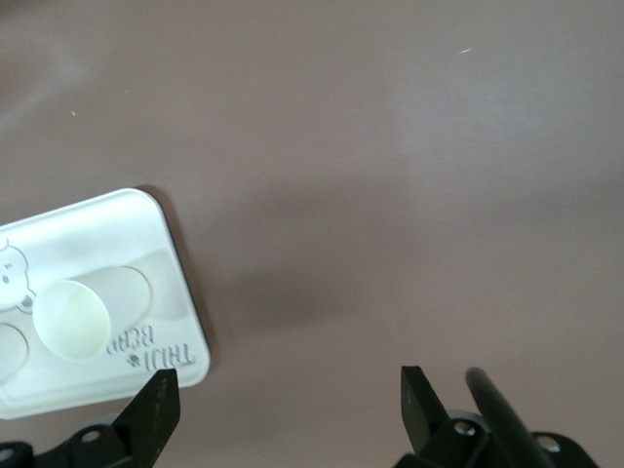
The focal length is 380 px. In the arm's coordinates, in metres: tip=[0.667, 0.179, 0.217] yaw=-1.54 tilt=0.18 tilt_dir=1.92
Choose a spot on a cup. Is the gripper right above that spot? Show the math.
Cup: at (90, 307)
Where the gripper would land: (338, 259)
Error right in the image ≈ -0.216 m
Error up in the image ≈ -0.031 m
Image right, in the arm's axes = (cos(yaw), sin(yaw)) = (cos(-1.54), sin(-1.54)) = (0.031, -1.000)
Image up, in the arm's axes = (-sin(yaw), cos(yaw)) = (1.000, 0.031)
Move = error right × image right + error up × image up = -0.216 × (0.031, -1.000) + (-0.031) × (1.000, 0.031) = (-0.038, 0.215) m
Goal = tip + move = (0.667, 0.179) + (-0.038, 0.215) = (0.629, 0.394) m
Distance to move = √((-0.038)² + 0.215²) = 0.218 m
Lined up (within 0.02 m)? 0.218 ≥ 0.02, so no
